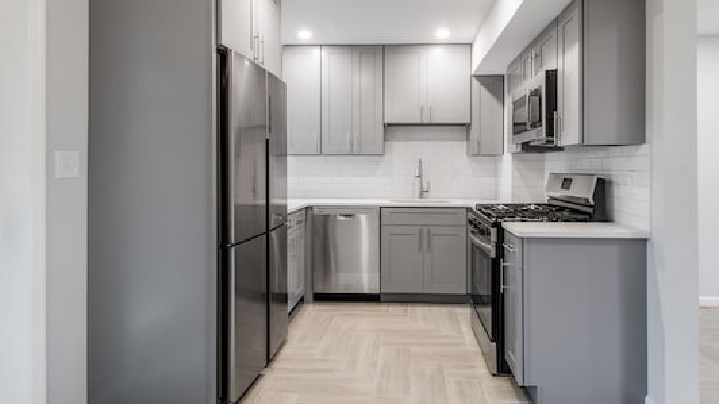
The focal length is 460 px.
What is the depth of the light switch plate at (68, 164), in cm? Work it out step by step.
Opposite edges: (67, 150), (67, 178)
Physical size ≈ 12.7 cm
Size in pixels = 178 - 150 = 28 px
Distance from the camera = focal length × physical size / size in pixels = 460 × 12.7 / 28 = 208.6 cm
